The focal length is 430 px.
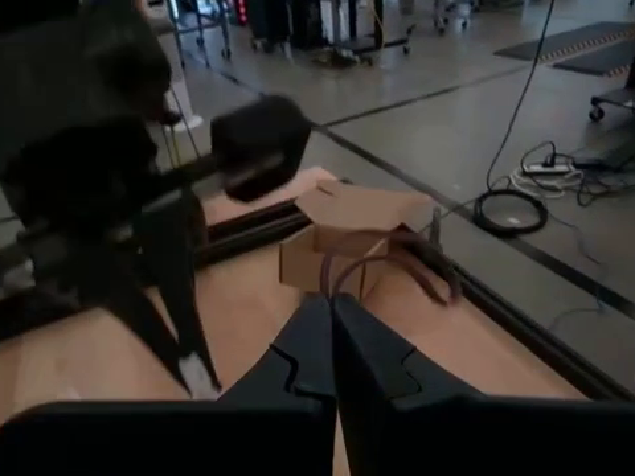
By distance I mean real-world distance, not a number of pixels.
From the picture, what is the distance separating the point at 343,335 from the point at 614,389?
0.430 metres

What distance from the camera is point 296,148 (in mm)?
200

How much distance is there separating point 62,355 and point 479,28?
17.412 feet

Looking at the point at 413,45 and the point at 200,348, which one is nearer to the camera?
the point at 200,348

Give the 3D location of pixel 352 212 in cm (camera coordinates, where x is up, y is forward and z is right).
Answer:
(3.7, 62.5, 4.9)

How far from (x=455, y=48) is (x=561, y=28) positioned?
1142mm

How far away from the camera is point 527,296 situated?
5.026 feet

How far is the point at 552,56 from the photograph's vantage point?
372.6cm

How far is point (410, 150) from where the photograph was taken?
100.80 inches

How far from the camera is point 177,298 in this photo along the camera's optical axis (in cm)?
17.1

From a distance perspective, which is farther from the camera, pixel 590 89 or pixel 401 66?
pixel 401 66

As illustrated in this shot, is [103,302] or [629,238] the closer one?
[103,302]

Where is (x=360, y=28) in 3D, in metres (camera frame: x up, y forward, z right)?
(2.119, 4.391, 0.424)

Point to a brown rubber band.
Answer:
[422,282]

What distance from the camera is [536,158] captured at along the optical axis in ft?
7.565

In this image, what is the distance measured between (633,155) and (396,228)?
219.3 cm

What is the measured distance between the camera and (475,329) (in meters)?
0.491

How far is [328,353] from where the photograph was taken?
7.3 cm
